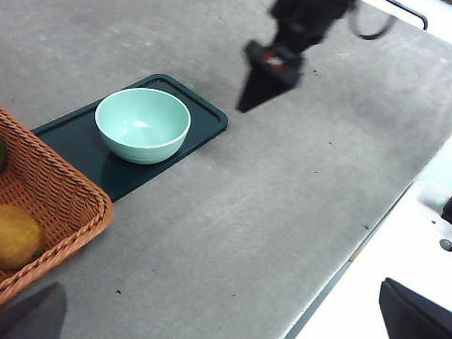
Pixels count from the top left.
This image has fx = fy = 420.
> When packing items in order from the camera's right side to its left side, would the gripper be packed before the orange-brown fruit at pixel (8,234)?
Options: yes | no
yes
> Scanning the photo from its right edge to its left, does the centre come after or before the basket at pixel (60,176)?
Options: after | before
before
